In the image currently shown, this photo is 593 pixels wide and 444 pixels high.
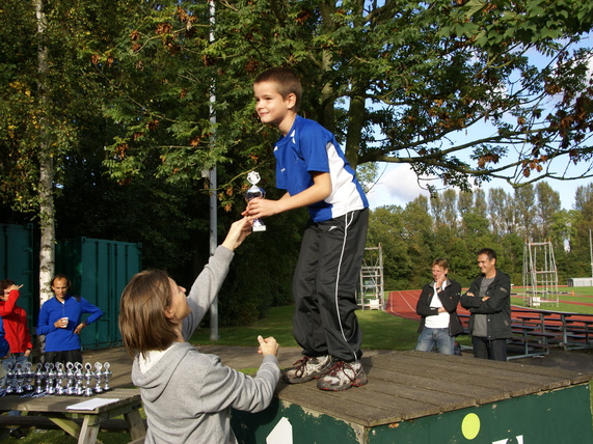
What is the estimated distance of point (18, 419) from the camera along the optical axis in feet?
21.2

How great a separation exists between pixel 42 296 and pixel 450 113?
8544 millimetres

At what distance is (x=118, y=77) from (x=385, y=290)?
193 feet

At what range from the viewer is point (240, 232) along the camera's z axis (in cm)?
343

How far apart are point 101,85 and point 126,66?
1.74 m

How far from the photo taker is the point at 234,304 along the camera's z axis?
25078 millimetres

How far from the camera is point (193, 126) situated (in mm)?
9849

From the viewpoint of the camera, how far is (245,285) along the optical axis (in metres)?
25.6

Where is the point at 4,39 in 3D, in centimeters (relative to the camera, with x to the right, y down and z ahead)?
(-549, -343, 1074)

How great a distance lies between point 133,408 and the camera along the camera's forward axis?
17.8ft

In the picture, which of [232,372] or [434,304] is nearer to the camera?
[232,372]

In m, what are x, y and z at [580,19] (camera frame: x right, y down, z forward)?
(2.27, -1.63, 4.50)

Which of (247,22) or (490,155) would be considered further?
(490,155)

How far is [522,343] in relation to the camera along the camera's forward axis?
577 inches

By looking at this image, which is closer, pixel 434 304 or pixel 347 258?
pixel 347 258

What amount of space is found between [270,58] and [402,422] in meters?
6.89

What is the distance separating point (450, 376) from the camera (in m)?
3.58

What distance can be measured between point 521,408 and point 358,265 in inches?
47.5

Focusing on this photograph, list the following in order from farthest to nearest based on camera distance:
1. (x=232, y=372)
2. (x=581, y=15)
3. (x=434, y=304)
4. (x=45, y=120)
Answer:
(x=45, y=120)
(x=434, y=304)
(x=581, y=15)
(x=232, y=372)

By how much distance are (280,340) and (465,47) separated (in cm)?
1071

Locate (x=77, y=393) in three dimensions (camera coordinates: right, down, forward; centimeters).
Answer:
(-209, 164, 543)

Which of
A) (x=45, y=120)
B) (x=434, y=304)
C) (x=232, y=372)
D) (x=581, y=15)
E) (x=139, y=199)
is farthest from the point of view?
(x=139, y=199)

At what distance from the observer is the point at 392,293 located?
198 ft
